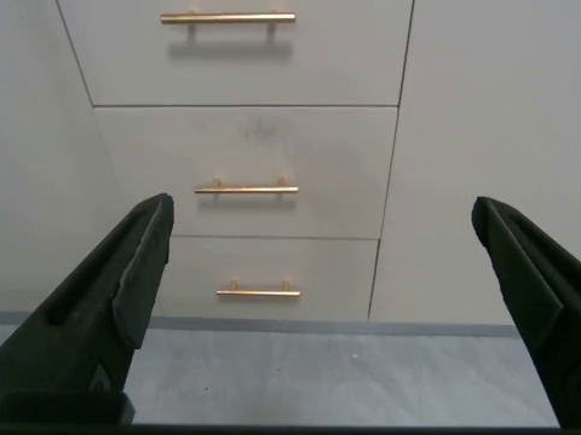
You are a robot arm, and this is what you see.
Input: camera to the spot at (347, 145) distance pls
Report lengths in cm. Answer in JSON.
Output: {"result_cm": 55.4}
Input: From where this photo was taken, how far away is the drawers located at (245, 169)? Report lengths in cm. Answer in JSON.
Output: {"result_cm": 58.6}
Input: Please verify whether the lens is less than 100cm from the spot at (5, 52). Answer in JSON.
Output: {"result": true}
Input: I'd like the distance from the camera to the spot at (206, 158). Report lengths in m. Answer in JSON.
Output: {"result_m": 0.577}
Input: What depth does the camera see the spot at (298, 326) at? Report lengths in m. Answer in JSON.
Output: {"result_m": 0.826}
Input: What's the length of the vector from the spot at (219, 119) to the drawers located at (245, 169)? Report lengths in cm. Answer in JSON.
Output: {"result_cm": 8.5}
